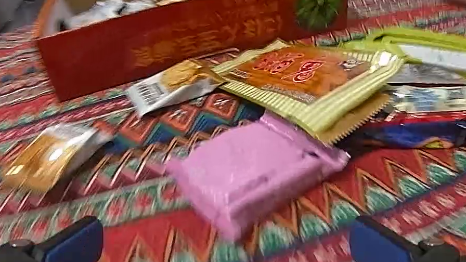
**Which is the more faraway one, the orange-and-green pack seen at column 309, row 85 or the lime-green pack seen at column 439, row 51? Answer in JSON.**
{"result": "lime-green pack"}

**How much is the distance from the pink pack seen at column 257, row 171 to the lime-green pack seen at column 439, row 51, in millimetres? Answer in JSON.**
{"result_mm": 221}

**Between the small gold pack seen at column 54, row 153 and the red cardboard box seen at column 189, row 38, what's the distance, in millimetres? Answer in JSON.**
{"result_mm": 172}

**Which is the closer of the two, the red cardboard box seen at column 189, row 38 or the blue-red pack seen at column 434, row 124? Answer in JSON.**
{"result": "blue-red pack"}

